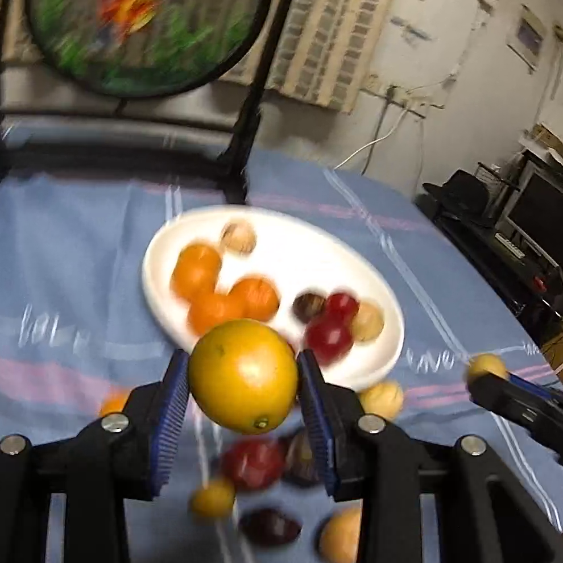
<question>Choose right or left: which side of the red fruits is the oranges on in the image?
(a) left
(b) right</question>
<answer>(a) left</answer>
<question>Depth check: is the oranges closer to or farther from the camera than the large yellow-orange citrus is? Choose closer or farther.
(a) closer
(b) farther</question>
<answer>(b) farther</answer>
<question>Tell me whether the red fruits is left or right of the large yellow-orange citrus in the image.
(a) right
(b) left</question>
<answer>(a) right</answer>
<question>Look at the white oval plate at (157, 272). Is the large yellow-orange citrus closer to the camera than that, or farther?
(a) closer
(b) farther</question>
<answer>(a) closer</answer>
